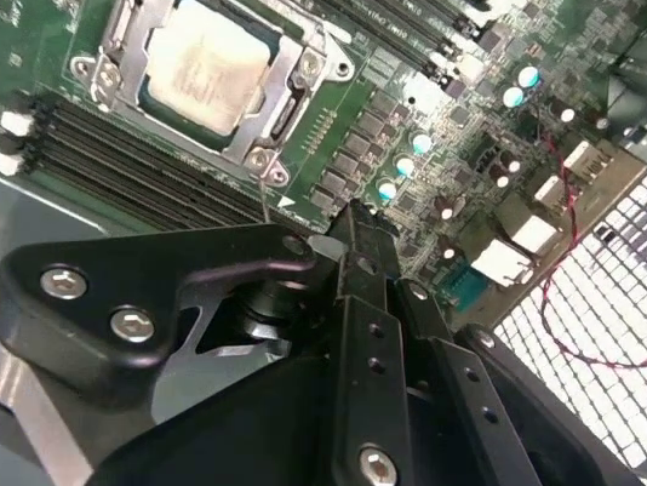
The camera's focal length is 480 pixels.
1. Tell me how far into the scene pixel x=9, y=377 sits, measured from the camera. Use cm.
~7.0 centimeters
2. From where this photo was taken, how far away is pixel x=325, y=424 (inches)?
~2.7 inches
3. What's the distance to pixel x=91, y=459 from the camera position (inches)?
~2.4 inches
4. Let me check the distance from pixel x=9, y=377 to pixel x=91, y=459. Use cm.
~2.1 centimeters
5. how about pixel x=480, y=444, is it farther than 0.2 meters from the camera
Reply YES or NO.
NO
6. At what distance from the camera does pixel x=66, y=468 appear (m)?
~0.064 meters
